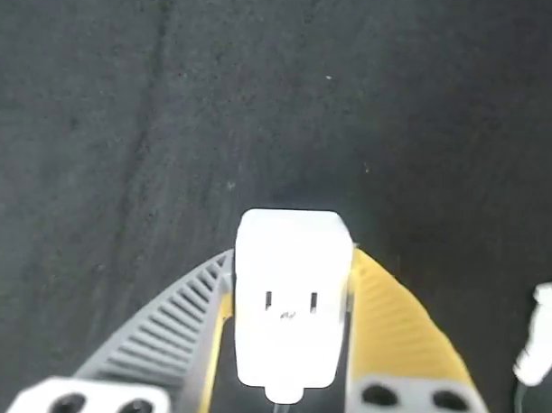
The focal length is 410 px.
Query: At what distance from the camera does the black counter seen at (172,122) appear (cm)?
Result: Somewhere near 11.3 cm.
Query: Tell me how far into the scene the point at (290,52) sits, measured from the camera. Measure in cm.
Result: 10.8 cm.
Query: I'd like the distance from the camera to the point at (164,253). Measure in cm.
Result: Approximately 12.7 cm.
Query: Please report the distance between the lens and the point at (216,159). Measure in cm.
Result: About 11.7 cm from the camera.
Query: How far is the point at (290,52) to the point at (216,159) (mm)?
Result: About 35 mm.
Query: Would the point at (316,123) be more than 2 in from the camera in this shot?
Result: Yes.
